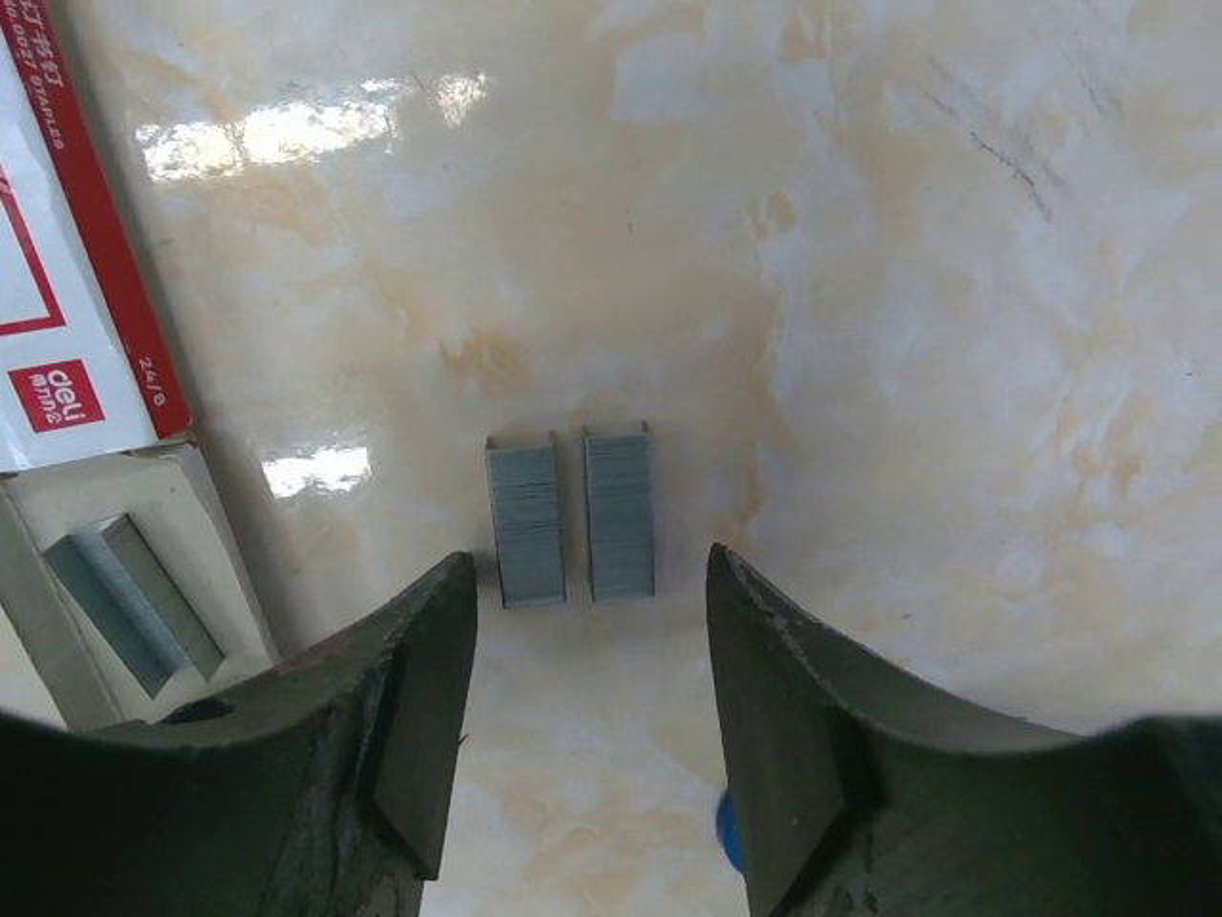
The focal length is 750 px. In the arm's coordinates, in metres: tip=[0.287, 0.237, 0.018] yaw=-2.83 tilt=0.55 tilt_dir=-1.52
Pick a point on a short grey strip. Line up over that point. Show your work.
Short grey strip: at (524, 488)
Going straight down, the gripper lands at: (590, 562)
Error right in the image ≈ -0.013 m
Error up in the image ≈ 0.017 m
Image right, in the arm's axes = (cos(yaw), sin(yaw)) = (cos(-2.83), sin(-2.83)) = (-0.952, -0.307)
Image up, in the arm's axes = (-sin(yaw), cos(yaw)) = (0.307, -0.952)
Move = error right * image right + error up * image up = -0.013 * (-0.952, -0.307) + 0.017 * (0.307, -0.952) = (0.018, -0.012) m
Goal = tip + move = (0.287, 0.237) + (0.018, -0.012) = (0.305, 0.225) m
Length of the move = sqrt(0.018^2 + (-0.012)^2) = 0.022 m
Lined up before the move (within 0.02 m)? 0.022 >= 0.02, so no
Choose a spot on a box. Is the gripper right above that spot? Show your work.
Box: at (86, 373)
Going straight down, the gripper lands at: (590, 562)
Error right in the image ≈ -0.081 m
Error up in the image ≈ 0.043 m
Image right, in the arm's axes = (cos(yaw), sin(yaw)) = (cos(-2.83), sin(-2.83)) = (-0.952, -0.307)
Image up, in the arm's axes = (-sin(yaw), cos(yaw)) = (0.307, -0.952)
Move = error right * image right + error up * image up = -0.081 * (-0.952, -0.307) + 0.043 * (0.307, -0.952) = (0.090, -0.016) m
Goal = tip + move = (0.287, 0.237) + (0.090, -0.016) = (0.377, 0.221) m
Length of the move = sqrt(0.090^2 + (-0.016)^2) = 0.091 m
Lined up (within 0.02 m)? 0.091 >= 0.02, so no
